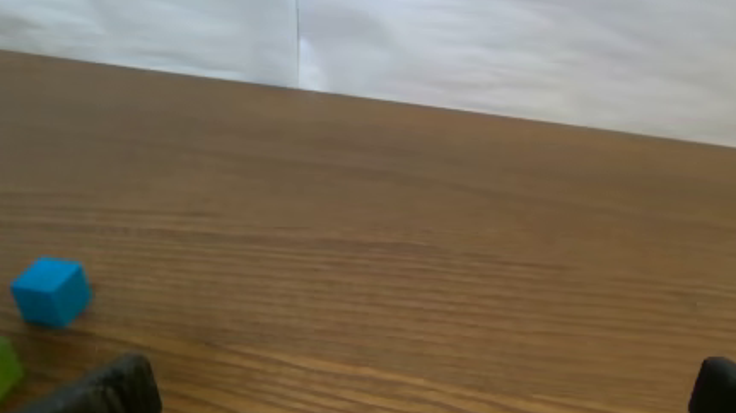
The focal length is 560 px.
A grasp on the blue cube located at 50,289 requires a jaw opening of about 4.2 cm.
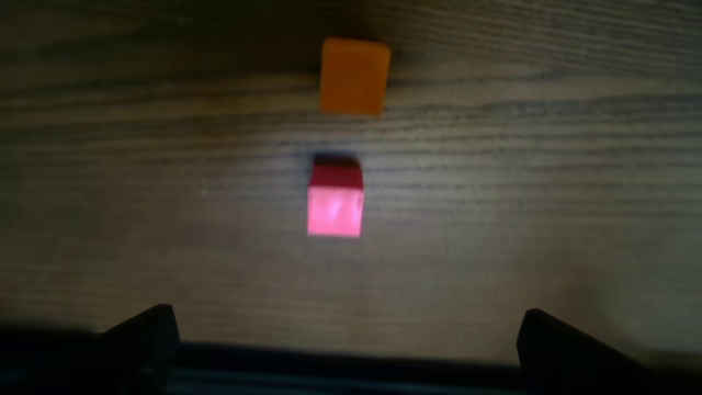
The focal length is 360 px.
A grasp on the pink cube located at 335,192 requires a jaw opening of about 2.4 cm.
